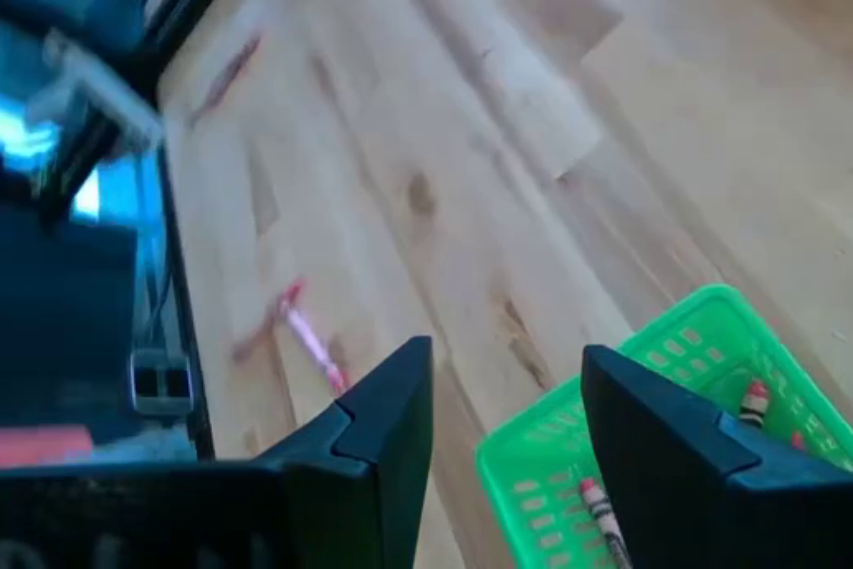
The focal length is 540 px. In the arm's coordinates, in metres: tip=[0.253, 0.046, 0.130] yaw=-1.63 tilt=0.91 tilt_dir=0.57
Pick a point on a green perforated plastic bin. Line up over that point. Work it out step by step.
Green perforated plastic bin: pixel (710, 344)
Going straight down, the gripper lands at: (711, 410)
Error right in the picture ≈ 0.010 m
Error up in the picture ≈ 0.021 m
Picture right, in the arm's axes = (cos(yaw), sin(yaw)) = (cos(-1.63), sin(-1.63)) = (-0.059, -0.998)
Picture up, in the arm's axes = (-sin(yaw), cos(yaw)) = (0.998, -0.059)
Move = error right × picture right + error up × picture up = 0.010 × (-0.059, -0.998) + 0.021 × (0.998, -0.059) = (0.020, -0.011) m
Goal = tip + move = (0.253, 0.046) + (0.020, -0.011) = (0.273, 0.035) m
Distance to move = √(0.020² + (-0.011)²) = 0.023 m
Lined up before moving (within 0.02 m)? 0.023 ≥ 0.02, so no
